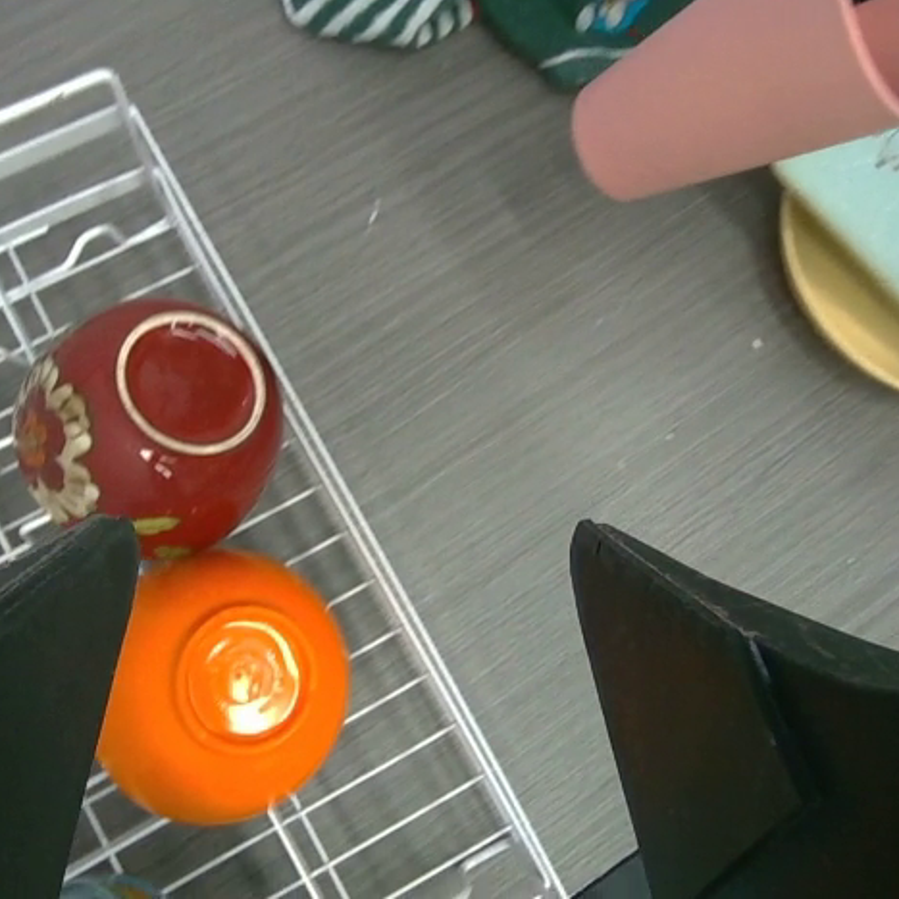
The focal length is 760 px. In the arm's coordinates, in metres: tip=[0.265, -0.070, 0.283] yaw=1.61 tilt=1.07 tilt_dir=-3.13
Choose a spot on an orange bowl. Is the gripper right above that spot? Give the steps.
Orange bowl: at (228, 697)
Where the gripper would land: (337, 570)
Offset right in the picture ≈ -0.042 m
Offset up in the picture ≈ -0.050 m
Picture right, in the arm's axes = (cos(yaw), sin(yaw)) = (cos(1.61), sin(1.61)) = (-0.039, 0.999)
Picture up, in the arm's axes = (-sin(yaw), cos(yaw)) = (-0.999, -0.039)
Move = offset right × picture right + offset up × picture up = -0.042 × (-0.039, 0.999) + (-0.050) × (-0.999, -0.039) = (0.052, -0.040) m
New position = tip + move = (0.265, -0.070) + (0.052, -0.040) = (0.317, -0.110) m
Distance to move = √(0.052² + (-0.040)²) = 0.066 m
Lined up (within 0.02 m)? 0.066 ≥ 0.02, so no
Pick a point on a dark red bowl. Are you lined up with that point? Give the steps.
Dark red bowl: at (147, 422)
Where the gripper would land: (337, 570)
Offset right in the picture ≈ -0.071 m
Offset up in the picture ≈ 0.050 m
Picture right, in the arm's axes = (cos(yaw), sin(yaw)) = (cos(1.61), sin(1.61)) = (-0.039, 0.999)
Picture up, in the arm's axes = (-sin(yaw), cos(yaw)) = (-0.999, -0.039)
Move = offset right × picture right + offset up × picture up = -0.071 × (-0.039, 0.999) + 0.050 × (-0.999, -0.039) = (-0.047, -0.073) m
New position = tip + move = (0.265, -0.070) + (-0.047, -0.073) = (0.218, -0.143) m
Distance to move = √((-0.047)² + (-0.073)²) = 0.087 m
Lined up (within 0.02 m)? 0.087 ≥ 0.02, so no
